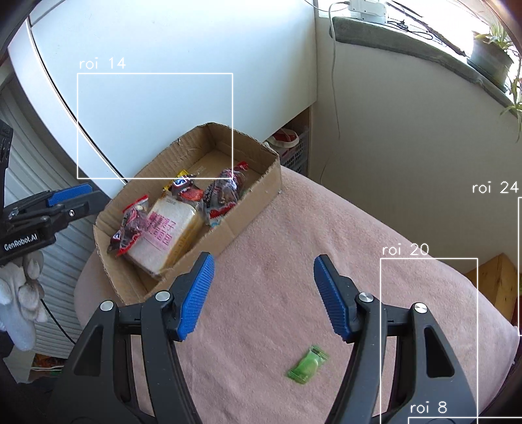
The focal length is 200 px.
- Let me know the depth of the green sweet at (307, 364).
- ~161mm
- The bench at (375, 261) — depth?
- ~211mm
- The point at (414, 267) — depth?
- ~193mm
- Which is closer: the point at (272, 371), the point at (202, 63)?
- the point at (272, 371)
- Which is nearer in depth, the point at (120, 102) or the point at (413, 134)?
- the point at (120, 102)
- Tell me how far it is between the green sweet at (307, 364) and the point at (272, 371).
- ~38mm
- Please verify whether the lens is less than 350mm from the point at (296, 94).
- no
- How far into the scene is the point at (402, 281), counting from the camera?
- ~190mm
